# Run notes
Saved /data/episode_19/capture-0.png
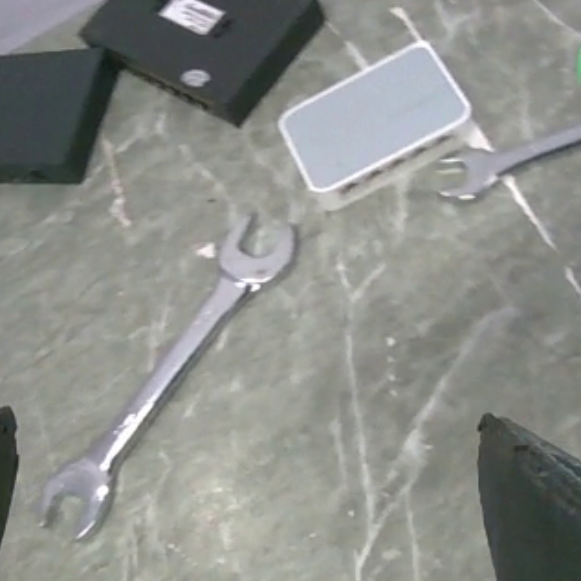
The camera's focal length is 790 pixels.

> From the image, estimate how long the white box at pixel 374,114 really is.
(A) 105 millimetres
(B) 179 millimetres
A
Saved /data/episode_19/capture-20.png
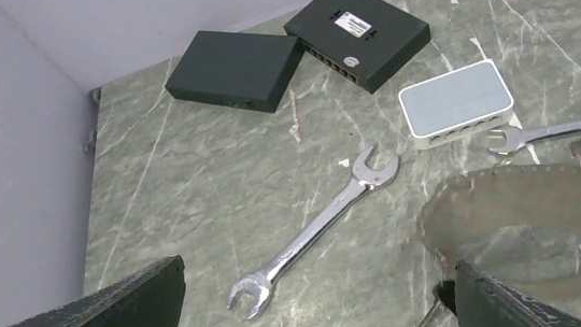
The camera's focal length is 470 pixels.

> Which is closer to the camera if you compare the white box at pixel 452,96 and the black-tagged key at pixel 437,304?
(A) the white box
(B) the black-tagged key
B
